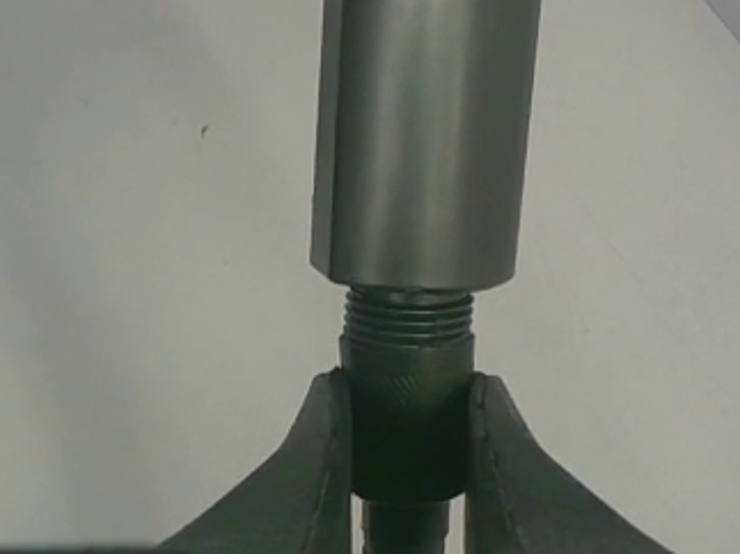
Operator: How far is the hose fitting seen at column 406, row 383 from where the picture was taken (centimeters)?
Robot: I'd estimate 13.4 cm.
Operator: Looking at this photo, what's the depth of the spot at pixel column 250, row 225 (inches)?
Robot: 15.5 in or so.
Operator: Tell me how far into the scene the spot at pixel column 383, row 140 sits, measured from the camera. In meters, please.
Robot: 0.129 m.
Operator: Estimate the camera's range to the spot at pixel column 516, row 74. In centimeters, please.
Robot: 13.2 cm.
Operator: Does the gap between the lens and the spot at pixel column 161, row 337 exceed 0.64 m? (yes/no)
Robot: no
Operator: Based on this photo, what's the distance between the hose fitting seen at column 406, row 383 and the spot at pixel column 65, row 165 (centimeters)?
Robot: Looks like 27.8 cm.
